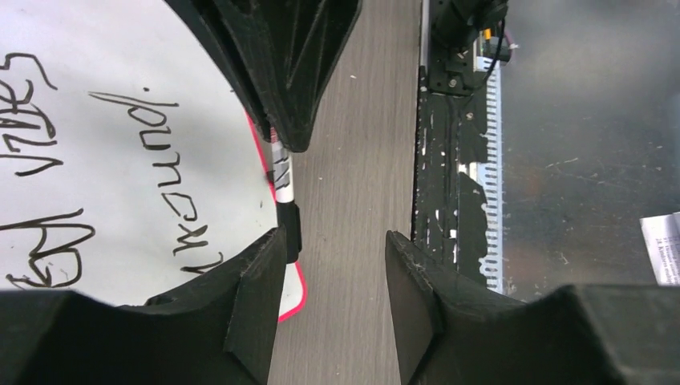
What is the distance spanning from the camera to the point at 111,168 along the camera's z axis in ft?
0.929

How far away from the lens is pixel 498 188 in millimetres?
496

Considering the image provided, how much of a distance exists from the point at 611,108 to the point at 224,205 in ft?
1.999

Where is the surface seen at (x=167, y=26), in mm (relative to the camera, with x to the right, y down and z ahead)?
(-189, -185, 377)

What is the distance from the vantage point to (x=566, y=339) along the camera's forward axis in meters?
0.035

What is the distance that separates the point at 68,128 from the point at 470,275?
464 millimetres

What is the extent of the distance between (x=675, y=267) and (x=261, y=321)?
66.0 centimetres

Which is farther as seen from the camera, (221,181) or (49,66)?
(221,181)

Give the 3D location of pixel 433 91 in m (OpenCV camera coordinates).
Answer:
(0.138, -0.151, 0.509)

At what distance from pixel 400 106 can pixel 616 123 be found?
358 millimetres

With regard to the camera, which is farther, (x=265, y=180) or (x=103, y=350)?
(x=265, y=180)

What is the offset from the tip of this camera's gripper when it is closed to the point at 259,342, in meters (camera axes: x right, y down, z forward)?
(-0.021, 0.026, -0.048)

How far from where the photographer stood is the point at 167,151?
0.329 metres

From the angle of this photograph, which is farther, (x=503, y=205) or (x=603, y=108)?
(x=603, y=108)

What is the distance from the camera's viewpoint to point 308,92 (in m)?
0.167

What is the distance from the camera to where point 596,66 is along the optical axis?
563 mm

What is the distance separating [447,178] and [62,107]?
1.419 ft

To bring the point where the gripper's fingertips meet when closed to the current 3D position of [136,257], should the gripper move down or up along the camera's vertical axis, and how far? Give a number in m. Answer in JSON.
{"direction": "down", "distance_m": 0.033}

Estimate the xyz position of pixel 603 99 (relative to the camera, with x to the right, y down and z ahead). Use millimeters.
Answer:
(426, -155, 553)

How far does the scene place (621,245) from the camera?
0.504m

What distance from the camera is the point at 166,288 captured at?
11.30 inches

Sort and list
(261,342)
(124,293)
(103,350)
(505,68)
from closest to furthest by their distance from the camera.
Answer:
(103,350), (261,342), (124,293), (505,68)

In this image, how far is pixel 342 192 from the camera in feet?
1.528

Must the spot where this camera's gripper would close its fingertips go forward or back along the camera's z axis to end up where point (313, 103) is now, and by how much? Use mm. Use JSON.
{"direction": "forward", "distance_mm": 23}

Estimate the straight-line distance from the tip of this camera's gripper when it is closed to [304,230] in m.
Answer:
0.304

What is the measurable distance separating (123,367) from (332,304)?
0.409 metres

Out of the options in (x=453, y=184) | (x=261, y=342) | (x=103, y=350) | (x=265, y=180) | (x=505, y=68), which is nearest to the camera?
(x=103, y=350)
